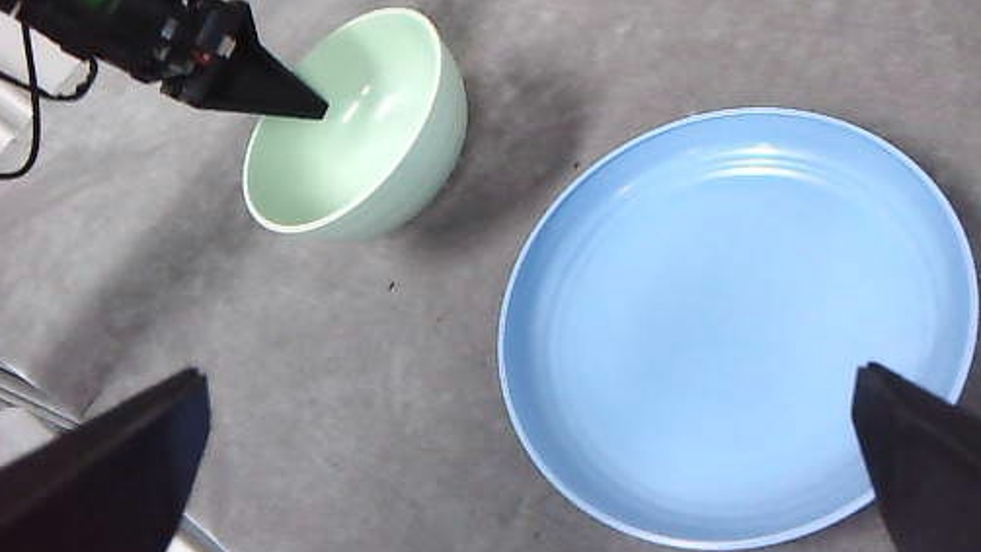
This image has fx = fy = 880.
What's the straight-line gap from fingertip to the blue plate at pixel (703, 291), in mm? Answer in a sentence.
The gap between the jaw tips and the blue plate at pixel (703, 291) is about 282 millimetres.
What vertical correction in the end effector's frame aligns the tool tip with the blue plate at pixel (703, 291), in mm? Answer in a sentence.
In the tool frame, the vertical correction needed to align with the blue plate at pixel (703, 291) is 116 millimetres down.
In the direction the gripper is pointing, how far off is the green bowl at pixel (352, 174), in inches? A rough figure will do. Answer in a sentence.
Along where the gripper points, the separation between its tips and the green bowl at pixel (352, 174) is 15 inches.
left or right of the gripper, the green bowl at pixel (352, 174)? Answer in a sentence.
To center on the green bowl at pixel (352, 174), the arm must translate left.
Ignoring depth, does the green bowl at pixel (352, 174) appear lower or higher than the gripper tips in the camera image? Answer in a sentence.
In the camera image, the green bowl at pixel (352, 174) appears higher than the gripper tips.
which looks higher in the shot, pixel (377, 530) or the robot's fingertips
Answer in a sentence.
The robot's fingertips are higher in the shot.
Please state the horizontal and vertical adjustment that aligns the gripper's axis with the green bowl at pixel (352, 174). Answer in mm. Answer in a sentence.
The sideways and vertical offset from the gripper's axis to the green bowl at pixel (352, 174) is 106 millimetres left and 113 millimetres down.
